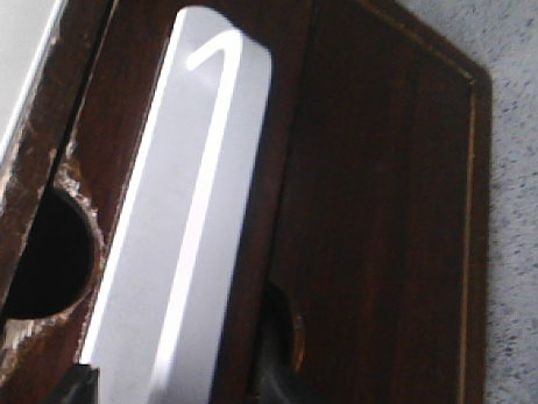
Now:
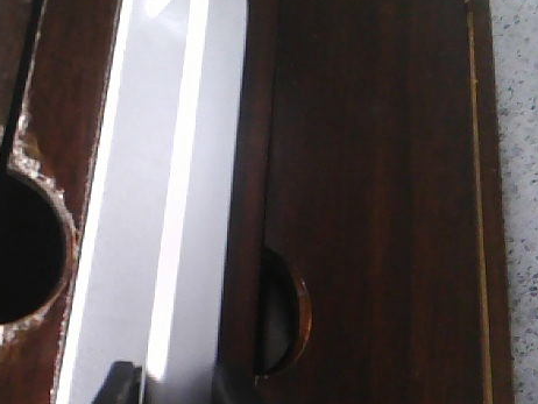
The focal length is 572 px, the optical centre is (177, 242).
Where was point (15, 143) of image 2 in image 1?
[61, 165]
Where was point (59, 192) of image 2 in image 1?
[93, 211]
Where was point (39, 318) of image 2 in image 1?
[64, 317]
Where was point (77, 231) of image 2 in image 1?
[105, 246]
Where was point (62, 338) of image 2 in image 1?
[82, 337]
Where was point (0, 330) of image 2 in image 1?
[30, 323]
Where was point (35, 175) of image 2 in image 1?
[74, 194]
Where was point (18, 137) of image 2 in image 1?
[64, 160]
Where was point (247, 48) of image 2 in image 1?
[270, 105]
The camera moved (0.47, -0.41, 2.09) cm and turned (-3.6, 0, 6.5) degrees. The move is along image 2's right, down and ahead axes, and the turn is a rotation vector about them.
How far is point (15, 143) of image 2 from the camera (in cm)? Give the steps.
Match in image 1: (61, 165)
Lens distortion: small
Corrected for the turn = (61, 165) rotated by (3.6, 0, -6.5) degrees = (50, 142)
Shift in x = 50 - 15 = 35 px
Pixels from centre = 50 - 177 = -127 px
Depth = (focal length × move right - pixels from centre × move ahead) / shift = (572 × 0.47 - (-127) × 2.09) / 35 = (268.84 - (-265.43)) / 35 = 534.27 / 35 = 15.3 cm
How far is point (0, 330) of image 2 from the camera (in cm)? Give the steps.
Match in image 1: (30, 323)
Lens distortion: small
Corrected for the turn = (30, 323) rotated by (3.6, 0, -6.5) degrees = (39, 303)
Shift in x = 39 - 0 = 39 px
Pixels from centre = 39 - 177 = -138 px
Depth = (focal length × move right - pixels from centre × move ahead) / shift = (572 × 0.47 - (-138) × 2.09) / 39 = (268.84 - (-288.42)) / 39 = 557.26 / 39 = 14.3 cm
